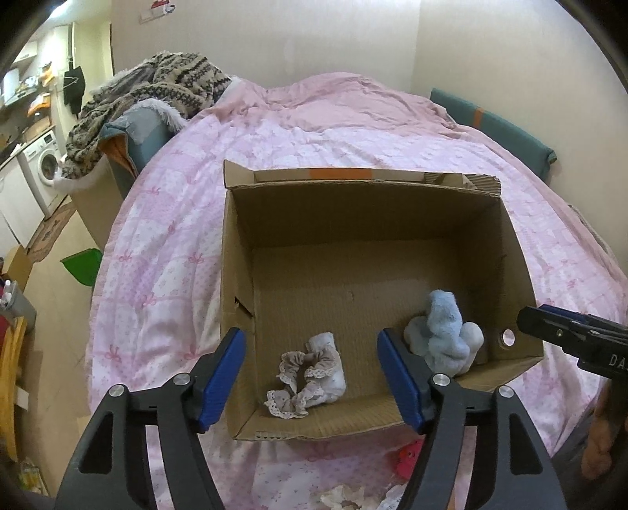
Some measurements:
<question>What's the distance to point (422, 293) from the camera position, in inches?</question>
<answer>10.3</answer>
<question>Taking depth into account, what's the distance between point (216, 457) and point (471, 314), in inches?</question>
<answer>12.7</answer>
<question>Could you check if point (216, 457) is closer to the camera than 3 inches? Yes or no?</question>
<answer>no</answer>
